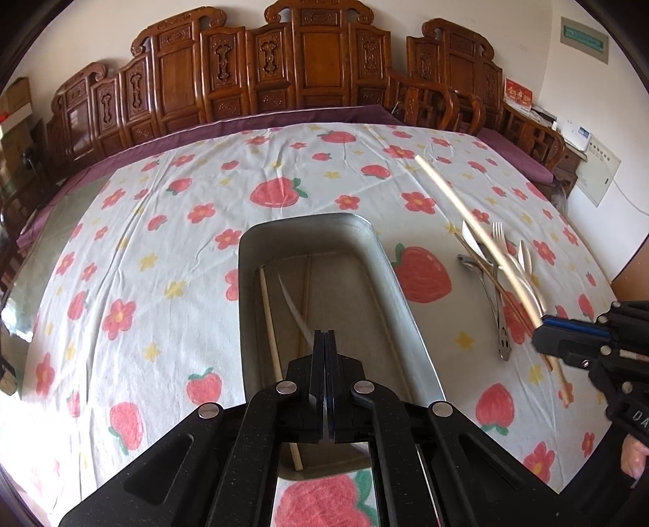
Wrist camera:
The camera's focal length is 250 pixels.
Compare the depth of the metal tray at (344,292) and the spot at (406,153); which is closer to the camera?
metal tray at (344,292)

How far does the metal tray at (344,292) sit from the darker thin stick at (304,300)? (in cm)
4.0

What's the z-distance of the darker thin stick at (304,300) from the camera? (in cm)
23.7

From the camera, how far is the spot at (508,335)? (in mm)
205

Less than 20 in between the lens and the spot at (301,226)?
yes

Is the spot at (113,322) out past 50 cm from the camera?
no

